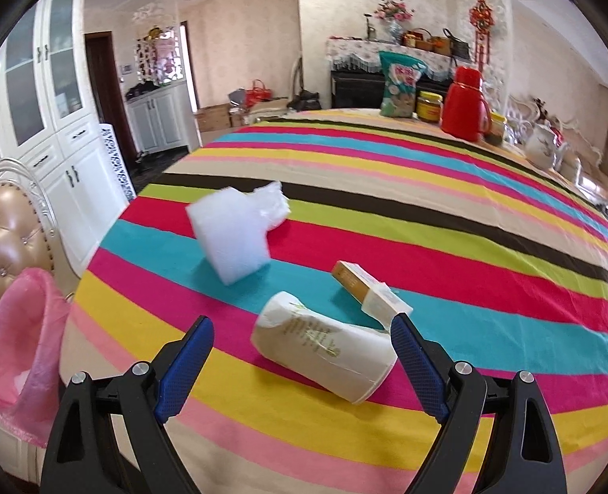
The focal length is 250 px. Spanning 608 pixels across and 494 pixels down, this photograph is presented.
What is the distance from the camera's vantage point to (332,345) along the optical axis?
13.4 cm

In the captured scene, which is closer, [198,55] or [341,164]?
[341,164]

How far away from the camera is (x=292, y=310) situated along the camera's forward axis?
0.14m

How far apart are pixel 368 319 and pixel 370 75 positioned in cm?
240.9

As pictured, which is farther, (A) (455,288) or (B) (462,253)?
(B) (462,253)

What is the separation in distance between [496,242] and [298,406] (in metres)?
0.30

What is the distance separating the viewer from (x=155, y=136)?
2.58 m

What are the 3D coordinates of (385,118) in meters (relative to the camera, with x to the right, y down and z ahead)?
(0.261, -0.417, 0.685)

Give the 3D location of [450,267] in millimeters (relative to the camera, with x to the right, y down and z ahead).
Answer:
(156, 21, 227)

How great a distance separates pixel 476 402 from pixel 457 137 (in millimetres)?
768

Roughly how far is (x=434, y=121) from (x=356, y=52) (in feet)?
5.69

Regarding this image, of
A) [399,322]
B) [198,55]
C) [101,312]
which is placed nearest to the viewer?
[399,322]

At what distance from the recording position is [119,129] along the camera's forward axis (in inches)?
86.62

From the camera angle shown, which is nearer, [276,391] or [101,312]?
[276,391]

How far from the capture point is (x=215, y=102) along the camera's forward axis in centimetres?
349.3

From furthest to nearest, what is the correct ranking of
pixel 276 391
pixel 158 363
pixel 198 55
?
1. pixel 198 55
2. pixel 276 391
3. pixel 158 363

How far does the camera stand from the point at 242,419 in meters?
0.13

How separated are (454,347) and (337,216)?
0.20 metres

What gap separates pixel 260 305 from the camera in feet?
0.68

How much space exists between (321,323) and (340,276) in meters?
0.06

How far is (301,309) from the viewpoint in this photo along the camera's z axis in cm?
14.6

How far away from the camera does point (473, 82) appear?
1.526ft

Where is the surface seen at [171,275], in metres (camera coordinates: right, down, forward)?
(-0.141, 0.030, 0.235)
